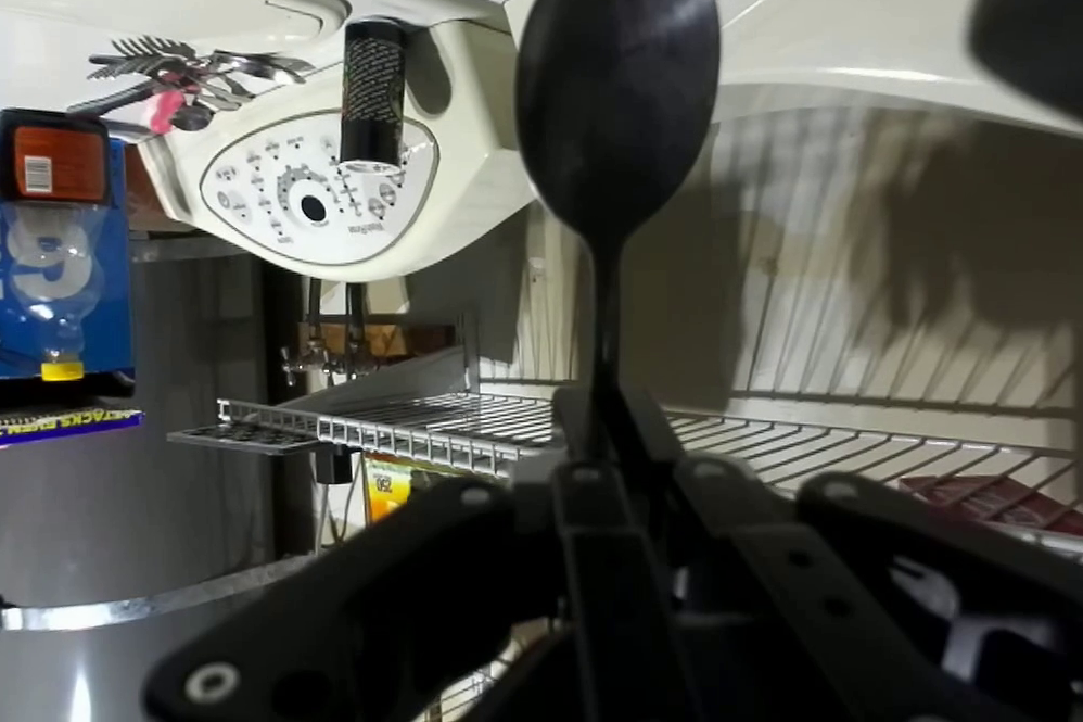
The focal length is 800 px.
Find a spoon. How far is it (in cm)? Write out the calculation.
Location: (620, 41)
Edges: (524, 162), (688, 172)
Size in pixels = √((688 − 524)² + (172 − 162)²) = 164 px
Real size ≈ 3.1 cm
Distance from the camera = focal length × real size ÷ size in pixels = 800 × 3.1 ÷ 164 = 15.1 cm
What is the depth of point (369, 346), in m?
1.167
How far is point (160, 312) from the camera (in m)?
1.248
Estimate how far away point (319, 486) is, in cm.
142.2
